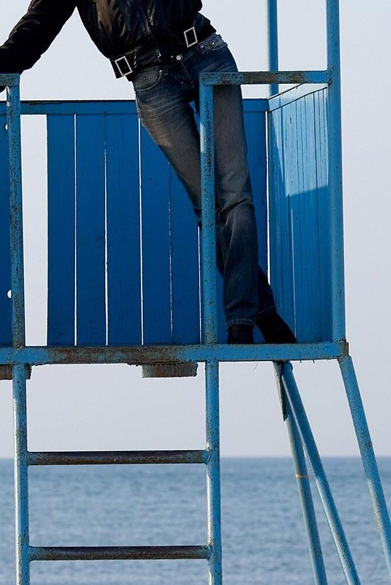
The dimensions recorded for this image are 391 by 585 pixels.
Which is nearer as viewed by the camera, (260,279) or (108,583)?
(260,279)

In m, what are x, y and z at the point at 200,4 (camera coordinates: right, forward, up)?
(0.02, 11.33, 1.06)

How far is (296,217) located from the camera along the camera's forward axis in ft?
40.1

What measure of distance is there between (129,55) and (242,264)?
871mm

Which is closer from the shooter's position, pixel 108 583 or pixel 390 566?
pixel 390 566

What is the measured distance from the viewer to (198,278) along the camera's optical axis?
12602 mm

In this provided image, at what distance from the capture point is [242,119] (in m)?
11.6

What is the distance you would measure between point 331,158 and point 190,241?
4.88 feet

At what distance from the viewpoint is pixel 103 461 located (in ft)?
34.6

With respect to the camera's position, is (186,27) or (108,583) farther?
(108,583)

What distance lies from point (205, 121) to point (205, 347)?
32.5 inches

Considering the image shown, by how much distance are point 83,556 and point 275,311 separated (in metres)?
1.31

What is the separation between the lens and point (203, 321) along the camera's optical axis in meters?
11.1

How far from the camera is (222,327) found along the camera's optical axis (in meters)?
12.5

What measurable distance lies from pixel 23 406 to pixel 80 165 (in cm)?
162

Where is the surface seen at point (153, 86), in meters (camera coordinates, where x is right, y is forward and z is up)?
(-0.16, 11.30, 0.76)

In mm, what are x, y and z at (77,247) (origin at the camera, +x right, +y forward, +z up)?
(-471, 12132, 179)

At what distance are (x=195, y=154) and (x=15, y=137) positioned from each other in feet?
2.48

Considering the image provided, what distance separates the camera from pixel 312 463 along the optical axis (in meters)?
12.0

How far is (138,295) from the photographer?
1234 cm

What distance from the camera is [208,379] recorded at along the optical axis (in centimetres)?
1103
